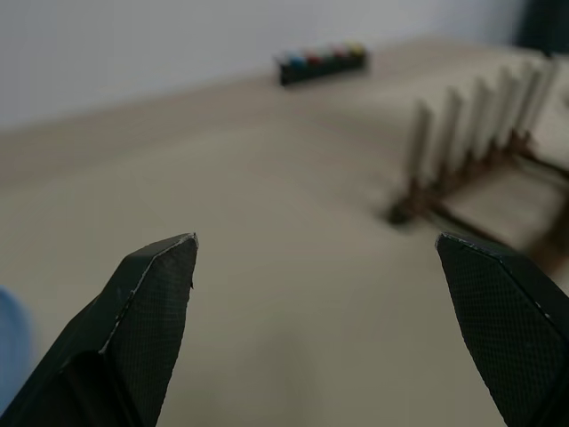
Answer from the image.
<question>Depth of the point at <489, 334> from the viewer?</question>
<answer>That's 7.7 cm.</answer>
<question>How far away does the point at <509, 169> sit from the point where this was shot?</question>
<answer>Around 34.6 cm.</answer>
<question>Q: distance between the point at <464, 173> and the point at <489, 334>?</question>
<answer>Roughly 28.2 cm in a straight line.</answer>
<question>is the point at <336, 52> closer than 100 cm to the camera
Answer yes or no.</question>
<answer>yes</answer>
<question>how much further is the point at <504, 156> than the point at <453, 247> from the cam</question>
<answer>26.1 cm.</answer>
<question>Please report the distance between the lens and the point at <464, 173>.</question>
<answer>Its depth is about 32.3 cm.</answer>
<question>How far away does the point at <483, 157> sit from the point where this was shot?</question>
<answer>The camera is 34.3 cm from the point at <483, 157>.</answer>
